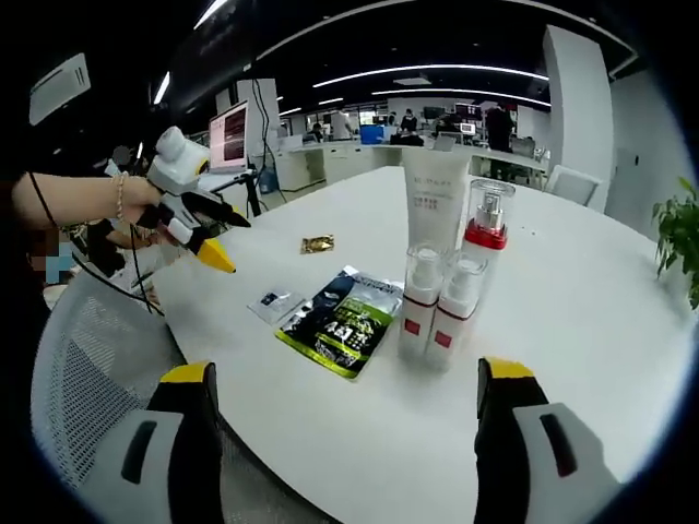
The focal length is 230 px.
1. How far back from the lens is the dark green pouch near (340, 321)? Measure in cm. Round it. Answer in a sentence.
The dark green pouch near (340, 321) sits about 27 centimeters away.
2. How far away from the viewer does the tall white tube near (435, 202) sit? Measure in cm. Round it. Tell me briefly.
Somewhere near 19 centimeters.
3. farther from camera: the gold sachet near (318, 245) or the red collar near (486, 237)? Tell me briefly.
Probably the gold sachet.
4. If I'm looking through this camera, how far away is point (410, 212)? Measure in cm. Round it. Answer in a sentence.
That's 21 centimeters.
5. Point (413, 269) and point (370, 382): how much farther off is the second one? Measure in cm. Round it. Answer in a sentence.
Point (370, 382) is farther by 3 centimeters.
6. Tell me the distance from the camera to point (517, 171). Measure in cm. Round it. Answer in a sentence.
The camera is 225 centimeters from point (517, 171).
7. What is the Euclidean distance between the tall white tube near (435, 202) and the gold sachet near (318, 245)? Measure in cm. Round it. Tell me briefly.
Roughly 30 centimeters in a straight line.
